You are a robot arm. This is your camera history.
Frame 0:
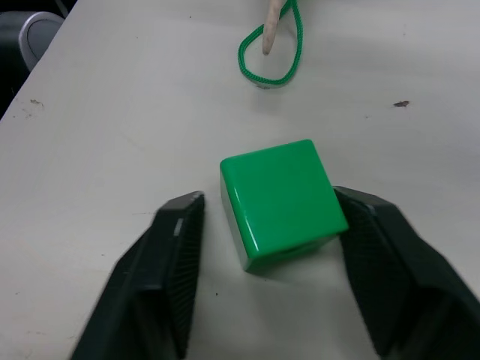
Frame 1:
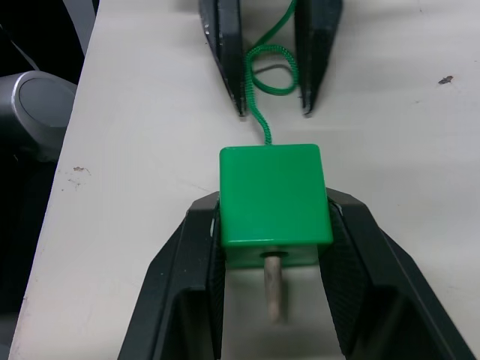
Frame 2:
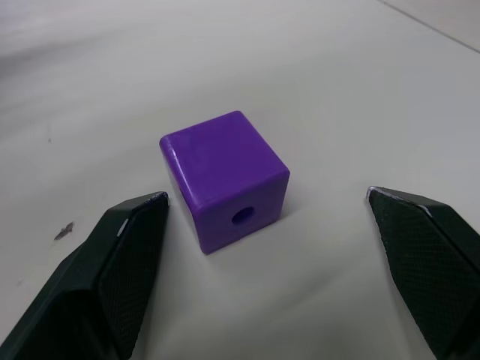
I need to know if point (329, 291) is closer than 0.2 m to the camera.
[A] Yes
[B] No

A

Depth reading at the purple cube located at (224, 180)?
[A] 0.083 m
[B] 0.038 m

A

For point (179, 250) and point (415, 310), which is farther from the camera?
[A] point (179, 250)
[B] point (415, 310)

A

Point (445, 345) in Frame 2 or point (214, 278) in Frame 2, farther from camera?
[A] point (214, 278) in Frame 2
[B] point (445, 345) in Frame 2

A

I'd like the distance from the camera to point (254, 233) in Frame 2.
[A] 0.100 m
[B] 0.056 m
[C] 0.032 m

A

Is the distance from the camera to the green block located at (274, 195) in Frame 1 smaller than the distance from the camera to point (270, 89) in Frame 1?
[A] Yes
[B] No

A

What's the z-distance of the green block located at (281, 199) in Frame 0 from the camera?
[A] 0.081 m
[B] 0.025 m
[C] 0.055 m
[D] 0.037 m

A

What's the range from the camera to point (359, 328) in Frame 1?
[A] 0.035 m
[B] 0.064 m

B

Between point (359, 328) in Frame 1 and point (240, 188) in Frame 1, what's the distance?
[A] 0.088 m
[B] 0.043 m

B

